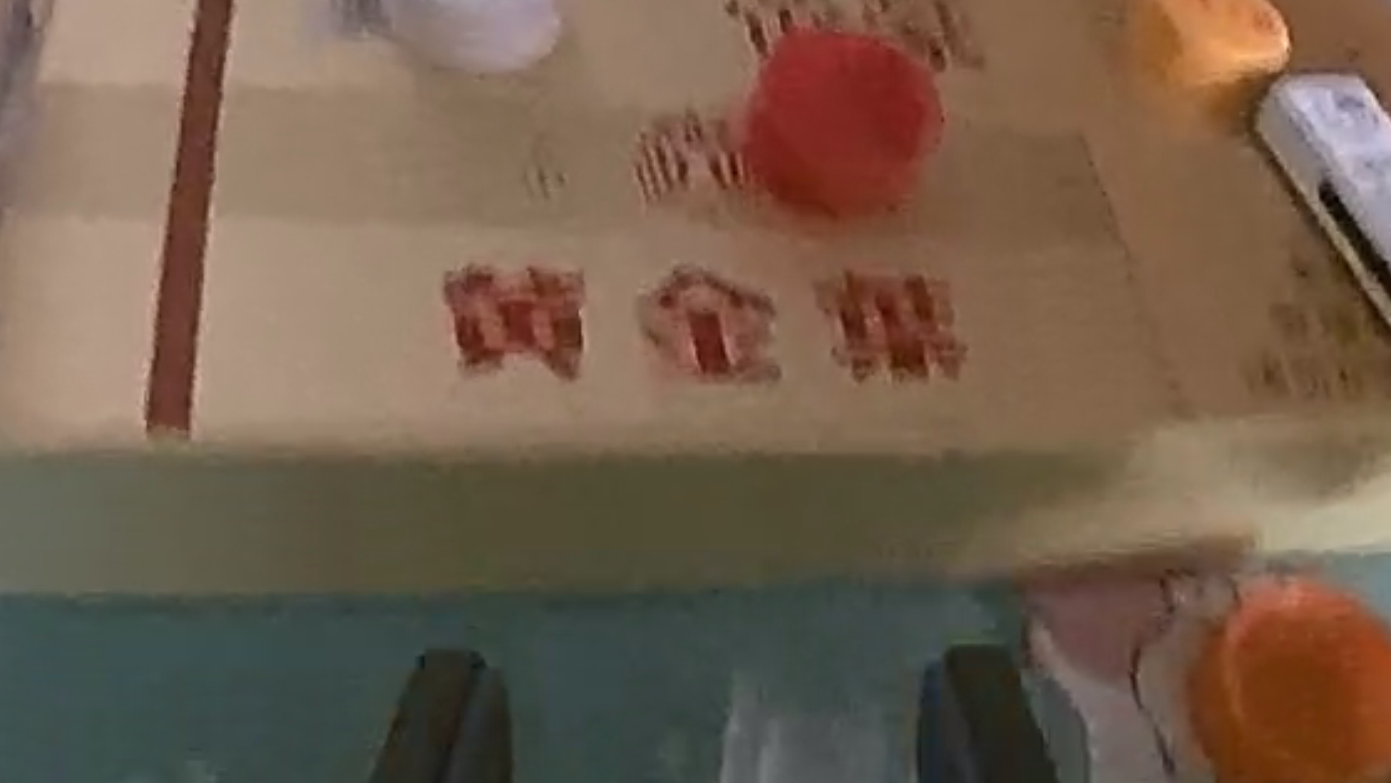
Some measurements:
Going to the red cap at (845, 115) after the orange cap at (1302, 697), would the gripper head left or right?
left
Measured horizontally, which side edge of the photo is a longer distance from the orange cap at (1302, 697): right or left?
left
Would tapping the yellow cap at (1205, 36) from the left move it closer to the middle of the image?
no
To tow the yellow cap at (1205, 36) farther from the red cap at (845, 115), which way should the robot drag it, right or left?
right
